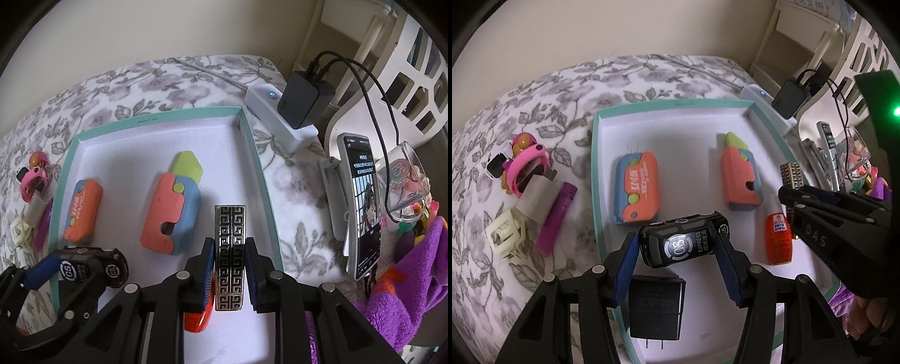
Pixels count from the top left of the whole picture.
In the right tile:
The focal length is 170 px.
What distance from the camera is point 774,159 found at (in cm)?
20.5

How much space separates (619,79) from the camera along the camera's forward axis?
0.825 feet

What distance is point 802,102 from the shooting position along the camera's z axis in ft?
0.60

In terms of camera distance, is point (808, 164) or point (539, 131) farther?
point (808, 164)

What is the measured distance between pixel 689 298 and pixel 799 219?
10.7cm

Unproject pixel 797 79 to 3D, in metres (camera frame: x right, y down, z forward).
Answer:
(0.187, -0.172, 0.171)

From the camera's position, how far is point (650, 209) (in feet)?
0.45

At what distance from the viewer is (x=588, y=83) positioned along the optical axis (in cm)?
24.1

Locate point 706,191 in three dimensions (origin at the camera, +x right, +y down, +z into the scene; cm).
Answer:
(3.2, -0.1, 17.3)

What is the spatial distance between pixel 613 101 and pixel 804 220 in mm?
269

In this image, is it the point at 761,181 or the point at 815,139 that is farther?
the point at 815,139

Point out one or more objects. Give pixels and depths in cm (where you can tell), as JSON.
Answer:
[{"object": "orange-blue block", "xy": [637, 187], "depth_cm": 14.4}, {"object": "teal-rimmed white tray", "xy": [670, 105], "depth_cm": 19.9}, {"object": "pink ring toy", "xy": [528, 168]}, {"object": "small watch", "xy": [497, 165]}, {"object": "black toy car", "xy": [683, 242], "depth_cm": 10.5}, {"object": "black charger", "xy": [656, 305], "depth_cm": 10.0}]

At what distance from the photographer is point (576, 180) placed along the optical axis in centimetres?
16.4

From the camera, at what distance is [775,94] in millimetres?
354

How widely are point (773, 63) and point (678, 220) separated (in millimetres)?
622

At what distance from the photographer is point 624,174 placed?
150 mm

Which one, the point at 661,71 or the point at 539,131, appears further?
the point at 661,71

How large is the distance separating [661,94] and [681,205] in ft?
0.61
